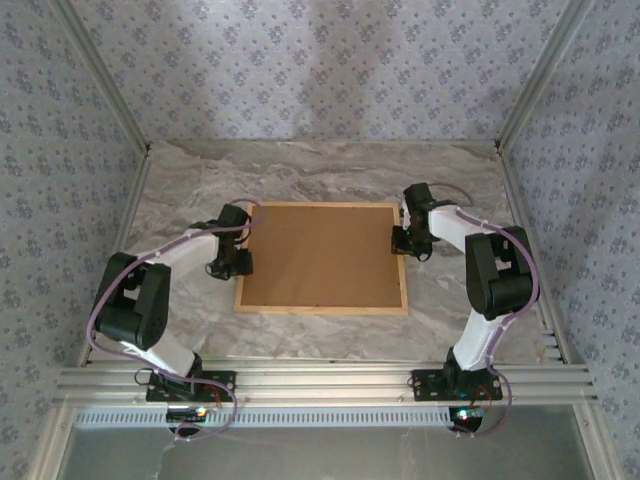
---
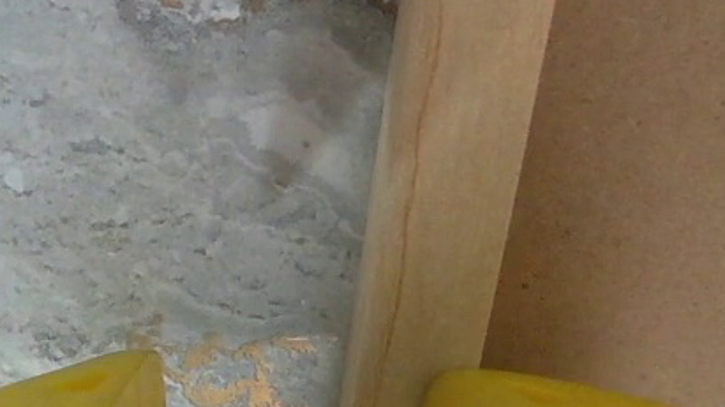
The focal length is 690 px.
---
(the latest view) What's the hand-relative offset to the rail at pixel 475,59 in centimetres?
1.8 cm right; 4.5 cm up; 0.6 cm forward.
